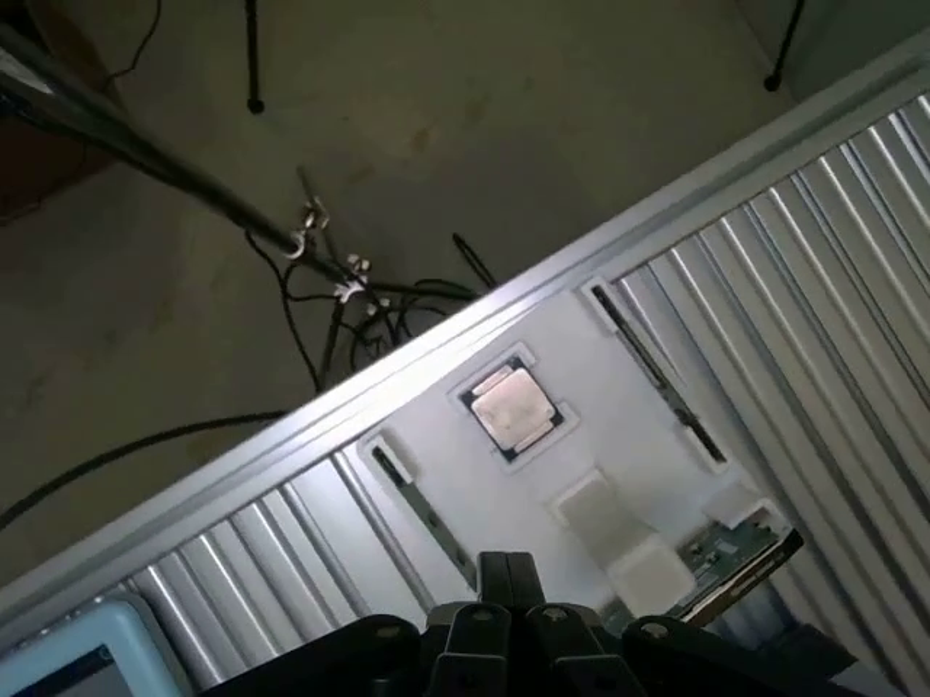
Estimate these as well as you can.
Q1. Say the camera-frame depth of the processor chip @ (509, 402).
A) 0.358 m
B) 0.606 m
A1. A

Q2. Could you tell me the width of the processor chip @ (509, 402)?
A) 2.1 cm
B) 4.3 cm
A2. B

